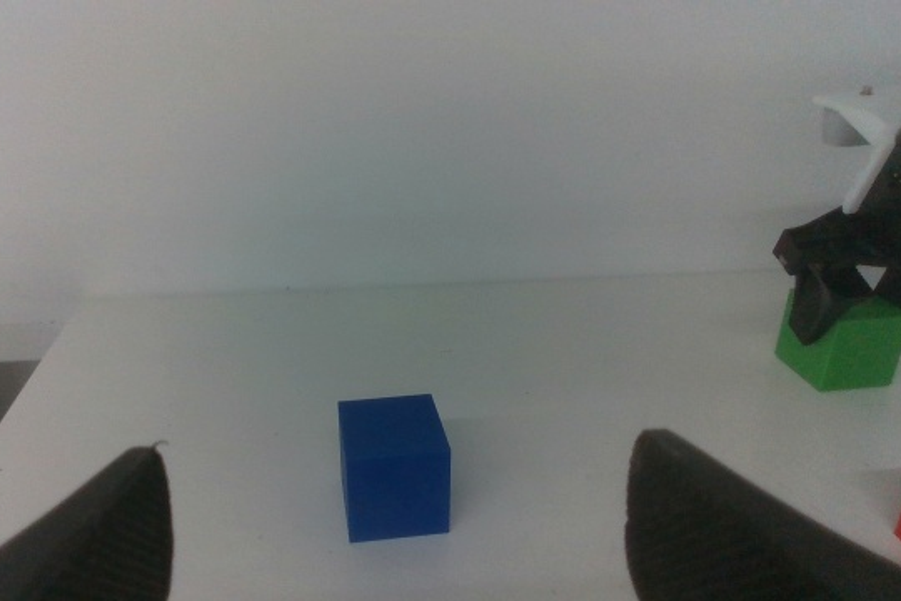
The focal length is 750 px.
Please work out how wide the blue cube located at column 394, row 441 is. No need to be exact. Tell me briefly. -> In reality, the blue cube located at column 394, row 441 is 5 centimetres wide.
